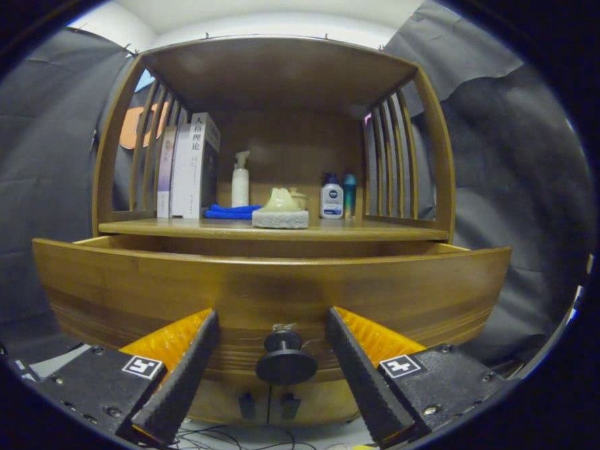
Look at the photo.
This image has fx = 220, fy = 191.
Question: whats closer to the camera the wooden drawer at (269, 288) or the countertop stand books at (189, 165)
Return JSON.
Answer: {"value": "wooden drawer"}

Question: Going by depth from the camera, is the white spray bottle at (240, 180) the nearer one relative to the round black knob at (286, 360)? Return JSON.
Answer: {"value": false}

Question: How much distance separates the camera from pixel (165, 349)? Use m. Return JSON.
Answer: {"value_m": 0.075}

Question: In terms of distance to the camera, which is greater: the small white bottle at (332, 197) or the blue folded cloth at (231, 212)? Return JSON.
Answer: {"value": "small white bottle"}

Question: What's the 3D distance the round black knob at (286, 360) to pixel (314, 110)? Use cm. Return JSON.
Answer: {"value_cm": 65.7}

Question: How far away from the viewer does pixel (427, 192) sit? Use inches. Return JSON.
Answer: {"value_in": 34.0}

